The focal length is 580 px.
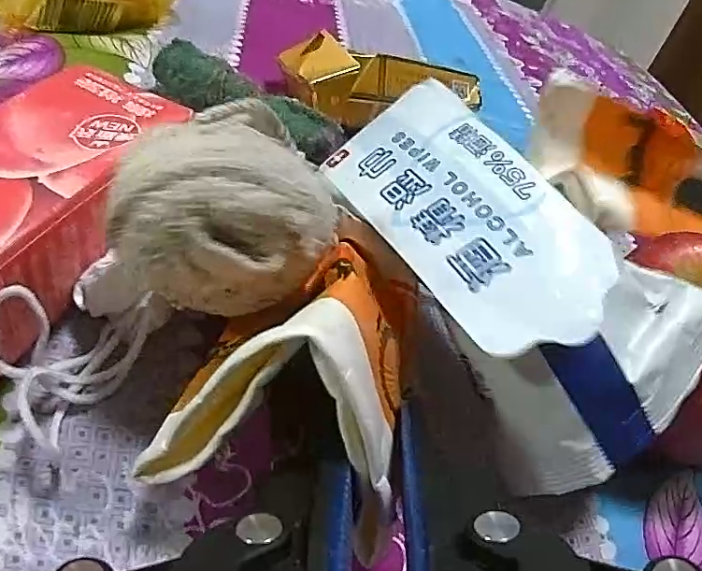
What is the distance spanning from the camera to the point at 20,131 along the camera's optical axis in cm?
14.1

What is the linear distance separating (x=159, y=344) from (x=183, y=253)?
0.188ft

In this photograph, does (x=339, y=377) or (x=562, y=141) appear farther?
(x=562, y=141)

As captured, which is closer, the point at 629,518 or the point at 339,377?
the point at 339,377

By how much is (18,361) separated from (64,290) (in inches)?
0.90

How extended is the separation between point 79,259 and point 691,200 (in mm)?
248

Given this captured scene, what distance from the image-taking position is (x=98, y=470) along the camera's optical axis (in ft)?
0.406

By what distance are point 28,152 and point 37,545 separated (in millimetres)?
100

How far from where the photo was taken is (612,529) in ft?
0.500

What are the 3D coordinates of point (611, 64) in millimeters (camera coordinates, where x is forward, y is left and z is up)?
(546, -280, 241)

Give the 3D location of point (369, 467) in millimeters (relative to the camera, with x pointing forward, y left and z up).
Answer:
(101, -3, -33)

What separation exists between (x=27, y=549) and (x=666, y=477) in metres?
0.196

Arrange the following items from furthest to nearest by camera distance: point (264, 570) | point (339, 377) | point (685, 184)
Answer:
1. point (685, 184)
2. point (339, 377)
3. point (264, 570)

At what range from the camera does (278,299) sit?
115 millimetres

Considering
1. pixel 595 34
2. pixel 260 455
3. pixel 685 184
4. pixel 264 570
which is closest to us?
pixel 264 570

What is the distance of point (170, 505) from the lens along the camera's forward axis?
0.124 meters

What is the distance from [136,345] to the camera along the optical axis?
0.461ft

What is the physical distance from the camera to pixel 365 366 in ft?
0.348

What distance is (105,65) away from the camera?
0.786ft

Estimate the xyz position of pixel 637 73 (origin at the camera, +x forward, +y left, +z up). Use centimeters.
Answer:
(57.0, -32.6, 24.5)

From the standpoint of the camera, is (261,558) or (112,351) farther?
(112,351)

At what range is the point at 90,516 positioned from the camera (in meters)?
0.116

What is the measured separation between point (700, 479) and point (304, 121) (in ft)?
0.668
